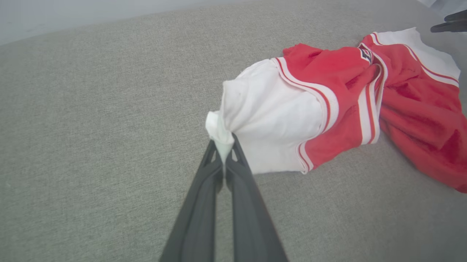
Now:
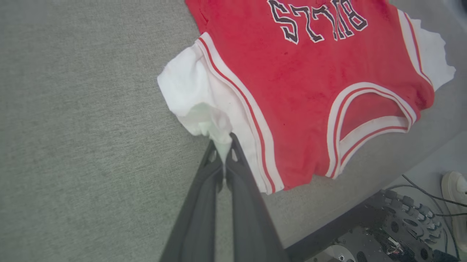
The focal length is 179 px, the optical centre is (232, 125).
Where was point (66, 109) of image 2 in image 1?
[117, 222]
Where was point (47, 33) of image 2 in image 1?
[101, 142]
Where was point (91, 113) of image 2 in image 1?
[138, 226]
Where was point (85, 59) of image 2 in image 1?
[133, 169]
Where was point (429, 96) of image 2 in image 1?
out of view
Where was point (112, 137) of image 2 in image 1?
[157, 251]
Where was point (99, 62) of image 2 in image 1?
[145, 172]
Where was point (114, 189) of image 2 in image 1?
out of view
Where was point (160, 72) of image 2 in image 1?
hidden
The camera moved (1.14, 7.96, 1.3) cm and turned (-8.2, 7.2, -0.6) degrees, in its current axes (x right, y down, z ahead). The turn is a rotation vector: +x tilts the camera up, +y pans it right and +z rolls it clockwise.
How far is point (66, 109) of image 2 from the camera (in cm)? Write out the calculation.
Same point in image 1: (117, 222)
Lens distortion: too large to triangulate
Depth ≈ 14.4 cm
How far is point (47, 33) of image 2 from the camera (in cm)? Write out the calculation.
Same point in image 1: (101, 142)
Lens distortion: too large to triangulate
Depth ≈ 15.9 cm
